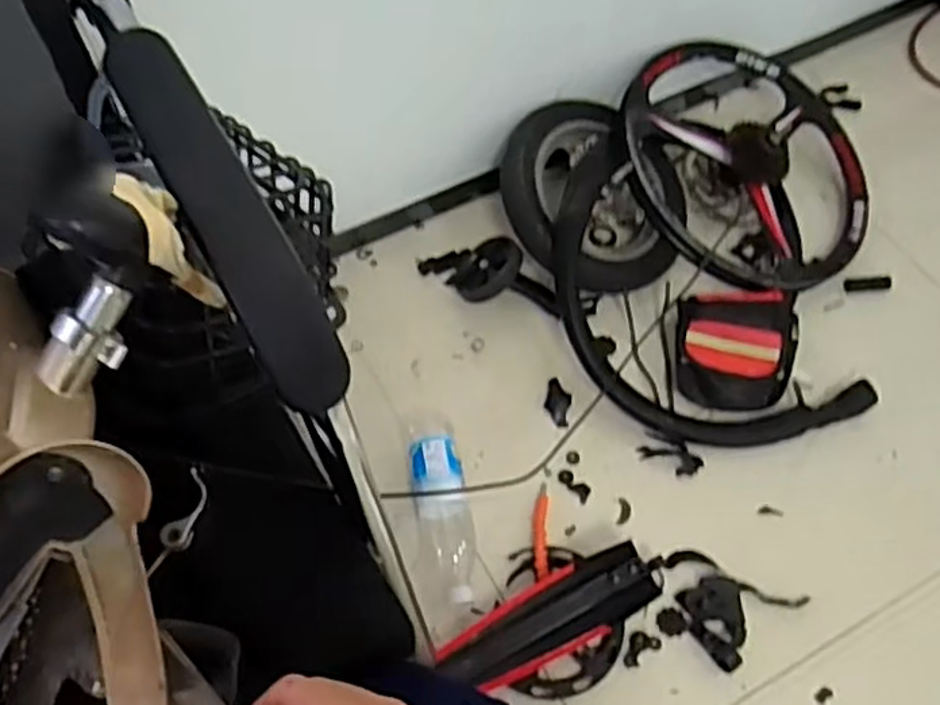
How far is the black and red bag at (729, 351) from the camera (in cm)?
116.1
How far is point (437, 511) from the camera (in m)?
1.013
